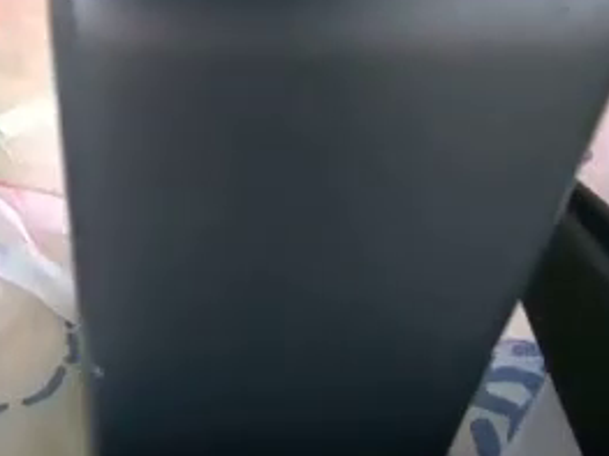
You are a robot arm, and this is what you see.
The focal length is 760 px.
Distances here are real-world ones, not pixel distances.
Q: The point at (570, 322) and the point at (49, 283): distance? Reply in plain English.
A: Around 9.4 centimeters, point to point.
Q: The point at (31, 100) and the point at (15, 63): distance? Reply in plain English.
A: Around 1.3 centimeters, point to point.
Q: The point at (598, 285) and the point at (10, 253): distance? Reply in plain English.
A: Around 10.9 centimeters, point to point.
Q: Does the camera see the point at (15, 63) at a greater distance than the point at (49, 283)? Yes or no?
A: yes
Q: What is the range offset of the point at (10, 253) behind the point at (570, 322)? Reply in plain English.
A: It's 4.6 centimeters deeper.
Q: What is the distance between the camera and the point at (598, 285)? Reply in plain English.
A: It's roughly 10.3 centimeters from the lens.
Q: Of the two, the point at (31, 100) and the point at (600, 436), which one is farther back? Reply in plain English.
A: The point at (31, 100), it's more distant.
